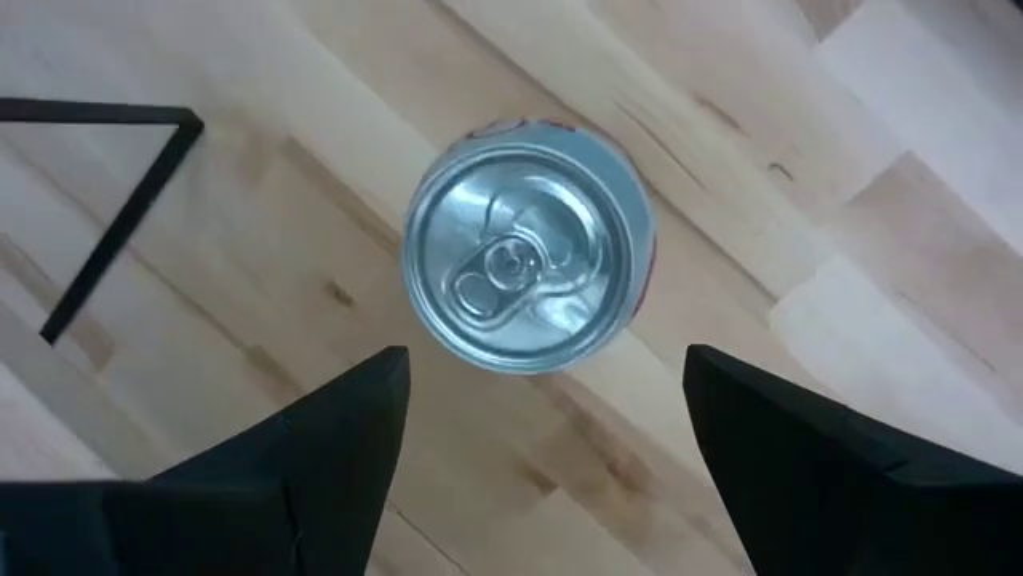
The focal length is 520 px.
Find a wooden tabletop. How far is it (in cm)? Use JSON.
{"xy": [895, 240], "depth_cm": 21.3}
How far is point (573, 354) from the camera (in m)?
0.125
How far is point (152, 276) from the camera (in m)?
0.297
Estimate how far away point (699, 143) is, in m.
0.219
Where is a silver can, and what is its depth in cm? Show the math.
Position in the image: (528, 258)
Edge pixels: (528, 120), (528, 373)
Size in pixels = 373 - 120 = 253 px
Physical size ≈ 6.1 cm
Depth = focal length * physical size / size in pixels = 520 * 6.1 / 253 = 12.5 cm
